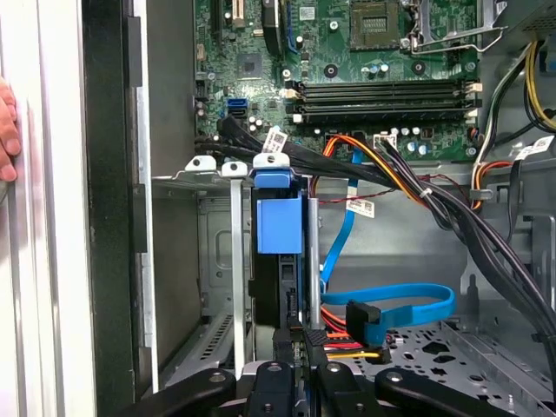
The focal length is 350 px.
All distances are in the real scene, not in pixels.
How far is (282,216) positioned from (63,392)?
33.5 cm

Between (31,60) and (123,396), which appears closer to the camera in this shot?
(123,396)

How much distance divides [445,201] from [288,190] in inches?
5.30

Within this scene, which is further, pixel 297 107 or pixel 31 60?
pixel 31 60

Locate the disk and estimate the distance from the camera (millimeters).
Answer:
(279, 261), 171 millimeters

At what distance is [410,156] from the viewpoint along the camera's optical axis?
0.982 feet

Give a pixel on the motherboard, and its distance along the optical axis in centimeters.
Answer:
(347,43), 30.0 centimeters

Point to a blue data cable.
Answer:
(423,313)

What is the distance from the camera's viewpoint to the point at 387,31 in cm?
29.5

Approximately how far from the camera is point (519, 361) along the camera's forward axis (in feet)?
0.800

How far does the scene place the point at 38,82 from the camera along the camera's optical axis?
0.339 meters

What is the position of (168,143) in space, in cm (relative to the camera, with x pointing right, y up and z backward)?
(-7.0, 4.5, -22.4)

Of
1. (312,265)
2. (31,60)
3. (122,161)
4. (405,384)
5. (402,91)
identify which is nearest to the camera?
(405,384)

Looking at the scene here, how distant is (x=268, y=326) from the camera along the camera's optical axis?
0.565ft

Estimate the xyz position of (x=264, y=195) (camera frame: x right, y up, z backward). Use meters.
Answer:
(-0.006, 0.008, -0.168)

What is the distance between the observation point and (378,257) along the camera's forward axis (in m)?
0.321

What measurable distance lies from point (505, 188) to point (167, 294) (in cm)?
25.1

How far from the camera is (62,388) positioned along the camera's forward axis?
345 mm

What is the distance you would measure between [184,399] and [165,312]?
129 millimetres

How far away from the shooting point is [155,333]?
16.2 cm

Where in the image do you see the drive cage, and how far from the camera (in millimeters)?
[217, 252], 325 millimeters
